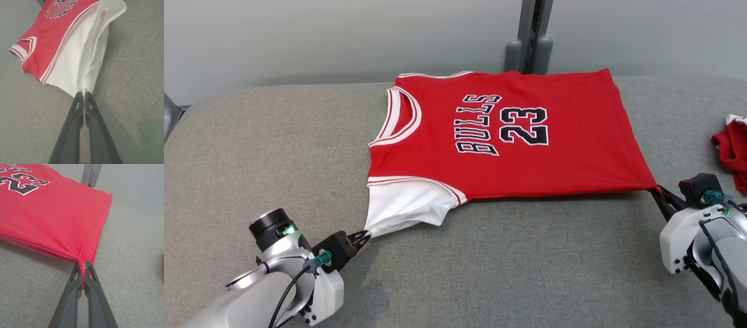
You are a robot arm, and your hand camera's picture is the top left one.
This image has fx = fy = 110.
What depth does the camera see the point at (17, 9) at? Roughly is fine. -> The camera is 48 centimetres from the point at (17, 9).
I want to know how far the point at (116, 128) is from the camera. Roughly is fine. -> Depth: 12 centimetres.
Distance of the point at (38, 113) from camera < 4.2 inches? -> No.
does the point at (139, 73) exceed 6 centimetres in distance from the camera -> Yes.
